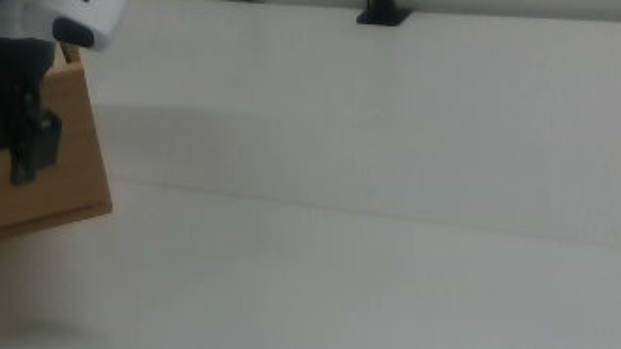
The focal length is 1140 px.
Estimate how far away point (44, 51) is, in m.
0.898
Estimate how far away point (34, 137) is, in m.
0.918
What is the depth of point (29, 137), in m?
0.922
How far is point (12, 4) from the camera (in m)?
0.834
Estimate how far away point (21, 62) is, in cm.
89.2
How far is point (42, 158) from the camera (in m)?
0.957
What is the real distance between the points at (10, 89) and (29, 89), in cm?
1.7
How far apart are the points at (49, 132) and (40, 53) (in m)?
0.065
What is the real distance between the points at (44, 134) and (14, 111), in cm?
3.5
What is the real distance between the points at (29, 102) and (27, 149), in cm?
3.8
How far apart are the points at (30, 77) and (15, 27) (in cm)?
6.4
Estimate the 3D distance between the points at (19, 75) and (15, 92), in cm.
2.1
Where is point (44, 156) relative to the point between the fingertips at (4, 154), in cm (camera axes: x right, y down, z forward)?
4.6, 0.7, -6.6
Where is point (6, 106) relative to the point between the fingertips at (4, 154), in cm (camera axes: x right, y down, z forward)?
1.7, -3.3, -8.4
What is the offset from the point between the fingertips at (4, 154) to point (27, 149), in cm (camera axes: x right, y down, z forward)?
3.5, 0.3, -9.0
